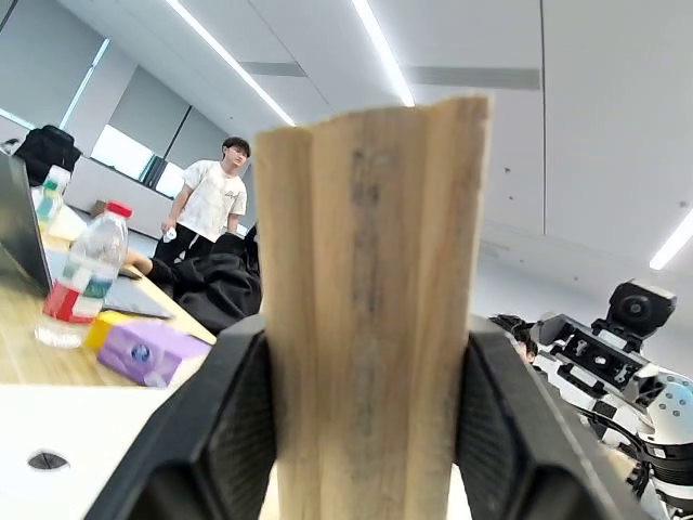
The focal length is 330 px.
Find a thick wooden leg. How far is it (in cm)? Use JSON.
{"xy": [369, 195], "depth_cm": 6.3}
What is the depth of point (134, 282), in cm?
92.2
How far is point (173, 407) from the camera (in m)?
0.057
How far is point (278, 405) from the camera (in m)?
0.076
